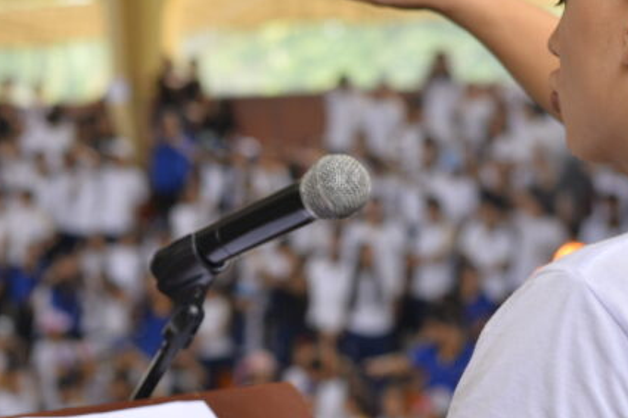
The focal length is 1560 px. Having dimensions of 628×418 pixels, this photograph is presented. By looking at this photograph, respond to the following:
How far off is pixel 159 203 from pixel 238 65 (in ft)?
11.2

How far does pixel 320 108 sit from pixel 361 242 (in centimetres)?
463

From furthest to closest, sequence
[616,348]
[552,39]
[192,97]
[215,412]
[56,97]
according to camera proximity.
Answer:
[56,97]
[192,97]
[215,412]
[552,39]
[616,348]

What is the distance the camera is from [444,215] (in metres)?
12.2

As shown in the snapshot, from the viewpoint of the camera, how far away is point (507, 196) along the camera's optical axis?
12204mm

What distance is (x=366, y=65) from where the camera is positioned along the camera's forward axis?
16538 mm

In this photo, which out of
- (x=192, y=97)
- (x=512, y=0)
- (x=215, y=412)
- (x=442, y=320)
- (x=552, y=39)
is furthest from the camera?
(x=192, y=97)

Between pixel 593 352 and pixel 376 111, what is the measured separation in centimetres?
1313

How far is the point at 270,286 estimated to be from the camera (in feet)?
41.1

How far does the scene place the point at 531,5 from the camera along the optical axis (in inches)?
78.9

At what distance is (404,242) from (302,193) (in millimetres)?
10692

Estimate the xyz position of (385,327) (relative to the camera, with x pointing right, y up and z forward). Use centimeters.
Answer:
(53, -89, 1182)

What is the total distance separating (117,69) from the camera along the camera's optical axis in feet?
57.6

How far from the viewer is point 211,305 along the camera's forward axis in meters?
12.1

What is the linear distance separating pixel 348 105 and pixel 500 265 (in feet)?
10.5

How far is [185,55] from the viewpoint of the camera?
18125 mm

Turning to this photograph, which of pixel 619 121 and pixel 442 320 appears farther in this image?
pixel 442 320

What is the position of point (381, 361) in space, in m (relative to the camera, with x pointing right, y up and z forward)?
(0.47, -1.09, 11.20)

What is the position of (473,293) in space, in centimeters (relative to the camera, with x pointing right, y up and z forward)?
(112, -60, 1119)

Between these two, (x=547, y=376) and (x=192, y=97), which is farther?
(x=192, y=97)

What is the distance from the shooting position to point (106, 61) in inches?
705

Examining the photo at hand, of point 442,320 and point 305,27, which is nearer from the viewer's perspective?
point 442,320

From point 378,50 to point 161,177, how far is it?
3135mm
